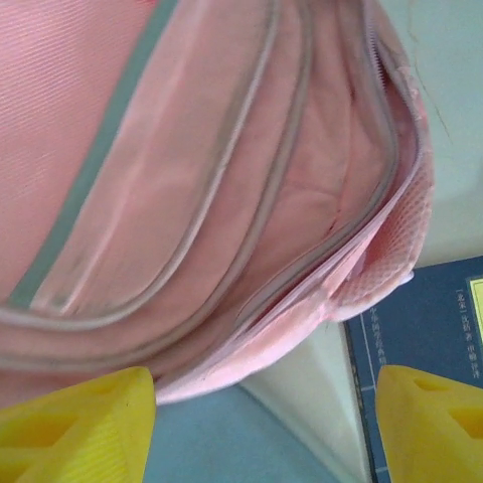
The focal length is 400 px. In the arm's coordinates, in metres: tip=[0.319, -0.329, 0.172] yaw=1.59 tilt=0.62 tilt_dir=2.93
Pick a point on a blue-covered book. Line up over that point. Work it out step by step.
Blue-covered book: at (439, 342)
Spot straight below the gripper: (235, 349)
Offset right in the image ≈ 0.136 m
Offset up in the image ≈ -0.008 m
Image right, in the arm's axes = (cos(yaw), sin(yaw)) = (cos(1.59), sin(1.59)) = (-0.019, 1.000)
Image up, in the arm's axes = (-sin(yaw), cos(yaw)) = (-1.000, -0.019)
Move = offset right * image right + offset up * image up = 0.136 * (-0.019, 1.000) + (-0.008) * (-1.000, -0.019) = (0.005, 0.136) m
New position = tip + move = (0.319, -0.329) + (0.005, 0.136) = (0.324, -0.193) m
Length of the move = sqrt(0.005^2 + 0.136^2) = 0.136 m
Lined up before the move (within 0.02 m)? 0.136 >= 0.02, so no
